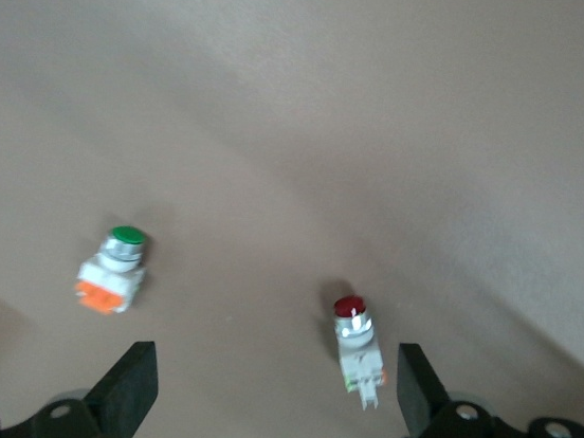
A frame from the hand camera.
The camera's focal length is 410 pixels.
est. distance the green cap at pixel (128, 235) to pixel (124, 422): 0.208 m
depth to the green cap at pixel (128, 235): 0.314 m
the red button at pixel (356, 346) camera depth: 0.310 m
